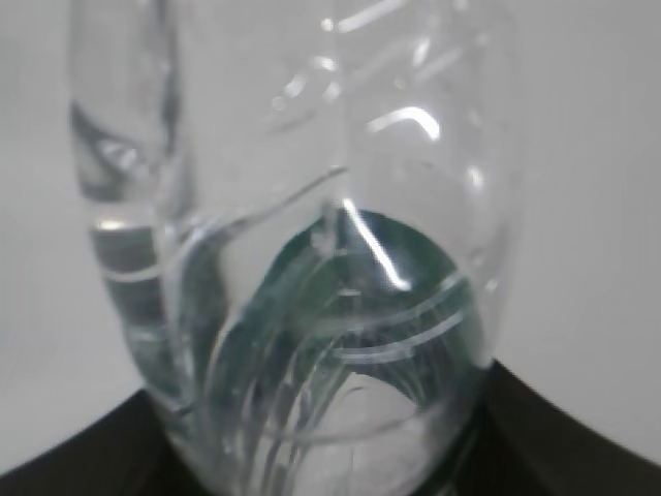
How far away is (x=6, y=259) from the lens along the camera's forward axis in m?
0.252

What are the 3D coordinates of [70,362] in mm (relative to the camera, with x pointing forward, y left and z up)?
(301, 154, -78)

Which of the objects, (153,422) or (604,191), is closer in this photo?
(153,422)

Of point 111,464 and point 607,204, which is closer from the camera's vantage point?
point 111,464

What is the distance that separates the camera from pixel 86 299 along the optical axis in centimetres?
30.8

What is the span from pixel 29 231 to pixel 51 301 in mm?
42

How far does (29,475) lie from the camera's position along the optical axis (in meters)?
0.062

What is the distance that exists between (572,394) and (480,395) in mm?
390

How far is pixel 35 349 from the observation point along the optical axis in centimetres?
27.4

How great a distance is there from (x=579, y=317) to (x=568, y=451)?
1.257 feet

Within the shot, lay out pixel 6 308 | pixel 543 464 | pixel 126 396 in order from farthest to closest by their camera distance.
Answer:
pixel 126 396
pixel 6 308
pixel 543 464

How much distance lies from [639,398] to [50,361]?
0.431 metres

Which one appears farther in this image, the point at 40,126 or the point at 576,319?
the point at 576,319

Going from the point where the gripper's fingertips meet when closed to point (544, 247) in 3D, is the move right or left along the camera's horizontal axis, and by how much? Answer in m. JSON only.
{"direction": "right", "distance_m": 0.171}

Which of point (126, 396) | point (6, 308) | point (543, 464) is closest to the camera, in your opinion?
point (543, 464)

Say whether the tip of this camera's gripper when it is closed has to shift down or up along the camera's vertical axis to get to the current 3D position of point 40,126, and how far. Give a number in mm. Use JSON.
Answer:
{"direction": "up", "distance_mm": 79}

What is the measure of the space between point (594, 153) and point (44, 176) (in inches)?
15.06

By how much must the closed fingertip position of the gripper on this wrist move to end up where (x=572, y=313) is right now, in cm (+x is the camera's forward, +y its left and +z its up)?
(28.9, -19.4, -4.2)

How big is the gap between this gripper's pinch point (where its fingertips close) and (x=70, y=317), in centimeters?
23.4

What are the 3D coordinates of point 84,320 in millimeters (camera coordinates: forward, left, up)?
(309, 150, -55)

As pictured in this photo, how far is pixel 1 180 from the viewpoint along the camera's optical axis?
24.6 centimetres

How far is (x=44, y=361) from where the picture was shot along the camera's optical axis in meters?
0.282

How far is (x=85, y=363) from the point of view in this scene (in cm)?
31.3

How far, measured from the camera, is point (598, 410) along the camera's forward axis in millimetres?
419

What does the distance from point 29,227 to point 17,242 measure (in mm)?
11

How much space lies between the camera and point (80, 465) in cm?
6.5

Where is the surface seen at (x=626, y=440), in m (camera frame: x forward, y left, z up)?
(0.408, -0.234, -0.169)
